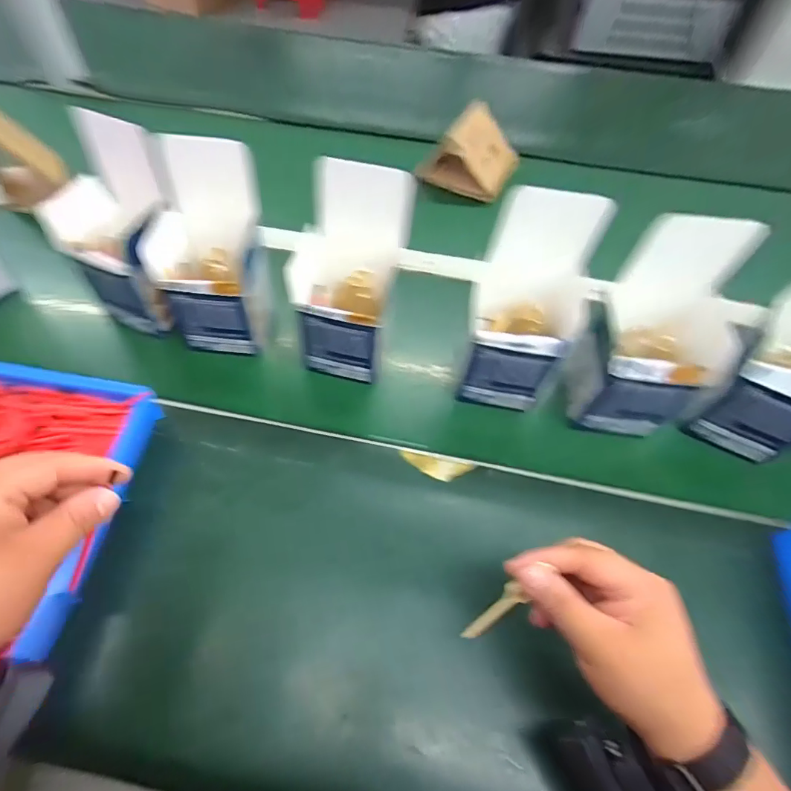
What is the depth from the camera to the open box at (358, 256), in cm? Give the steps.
Edge pixels: (371, 164), (319, 373)
Physical size across the line of sight: about 20.8 cm
Size in the image = sqrt((371 - 319)^2 + (373 - 164)^2) = 215 px
Focal length: about 440 px
Distance = focal length * physical size / size in the image = 440 * 20.8 / 215 = 42.6 cm
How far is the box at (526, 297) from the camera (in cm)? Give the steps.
Edge pixels: (560, 190), (498, 407)
Physical size across the line of sight: about 21.2 cm
Size in the image = sqrt((560 - 498)^2 + (407 - 190)^2) = 226 px
Distance = focal length * physical size / size in the image = 440 * 21.2 / 226 = 41.3 cm
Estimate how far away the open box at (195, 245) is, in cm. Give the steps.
Edge pixels: (201, 136), (200, 350)
Physical size across the line of sight: about 21.4 cm
Size in the image = sqrt((201 - 200)^2 + (350 - 136)^2) = 214 px
Distance = focal length * physical size / size in the image = 440 * 21.4 / 214 = 44.0 cm
